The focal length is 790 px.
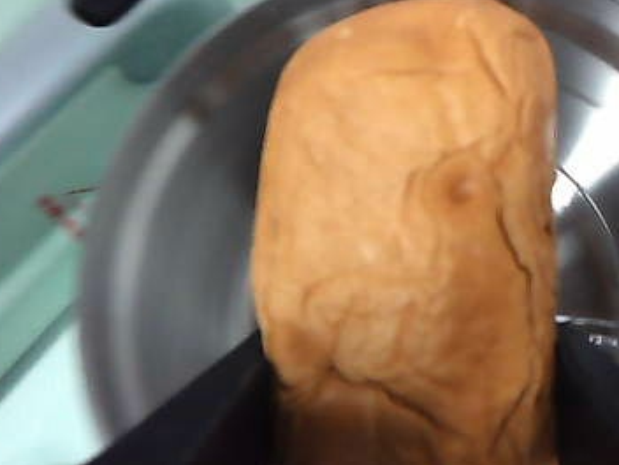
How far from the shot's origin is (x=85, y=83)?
0.689ft

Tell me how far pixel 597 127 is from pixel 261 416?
117 mm

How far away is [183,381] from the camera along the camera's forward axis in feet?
0.63

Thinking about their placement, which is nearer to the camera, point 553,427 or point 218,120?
point 553,427

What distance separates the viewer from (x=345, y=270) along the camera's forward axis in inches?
3.96

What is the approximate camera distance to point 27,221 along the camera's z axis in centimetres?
23.3

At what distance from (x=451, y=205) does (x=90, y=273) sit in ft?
0.33

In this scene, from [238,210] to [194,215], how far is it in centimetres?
1.5

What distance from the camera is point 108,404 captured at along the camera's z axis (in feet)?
0.55

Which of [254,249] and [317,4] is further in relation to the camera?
[317,4]

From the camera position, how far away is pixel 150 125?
0.604ft

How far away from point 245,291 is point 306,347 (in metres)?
0.12

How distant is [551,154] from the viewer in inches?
4.20

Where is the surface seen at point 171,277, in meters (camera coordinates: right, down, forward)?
(-0.033, 0.010, 0.197)

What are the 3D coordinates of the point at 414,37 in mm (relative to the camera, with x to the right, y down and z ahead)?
(14, -27, 106)

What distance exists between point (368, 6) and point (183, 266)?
78mm

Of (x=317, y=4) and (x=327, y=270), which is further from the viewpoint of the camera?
(x=317, y=4)

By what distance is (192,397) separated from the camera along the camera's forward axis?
0.10 metres

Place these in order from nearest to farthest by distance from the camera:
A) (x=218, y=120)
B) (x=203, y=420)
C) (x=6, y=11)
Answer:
(x=203, y=420)
(x=218, y=120)
(x=6, y=11)

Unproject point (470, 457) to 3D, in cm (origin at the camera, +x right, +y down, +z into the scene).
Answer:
(2.0, 2.8, 9.9)

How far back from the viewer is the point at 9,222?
0.760 feet

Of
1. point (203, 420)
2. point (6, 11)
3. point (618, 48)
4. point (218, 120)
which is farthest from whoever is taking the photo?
point (6, 11)

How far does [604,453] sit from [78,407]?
19.3 centimetres
